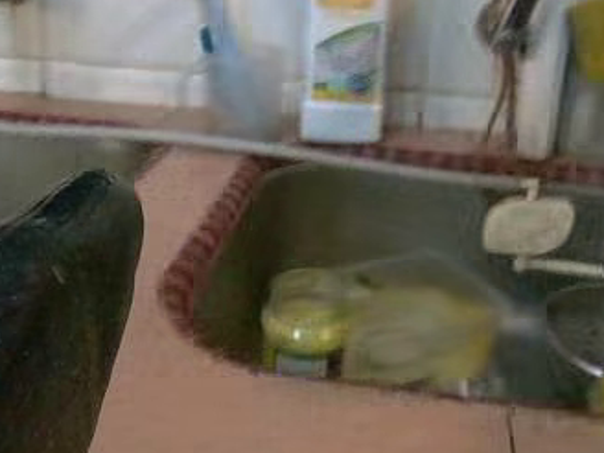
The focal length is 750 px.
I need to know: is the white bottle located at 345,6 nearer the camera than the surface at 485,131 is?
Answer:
yes
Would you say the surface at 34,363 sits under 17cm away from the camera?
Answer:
yes
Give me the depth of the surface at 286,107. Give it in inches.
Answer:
about 25.2in
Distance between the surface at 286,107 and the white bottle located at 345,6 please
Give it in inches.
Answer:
about 4.0in
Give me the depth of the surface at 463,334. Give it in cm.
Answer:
about 60.2cm
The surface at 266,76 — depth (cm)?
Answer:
about 61.1cm
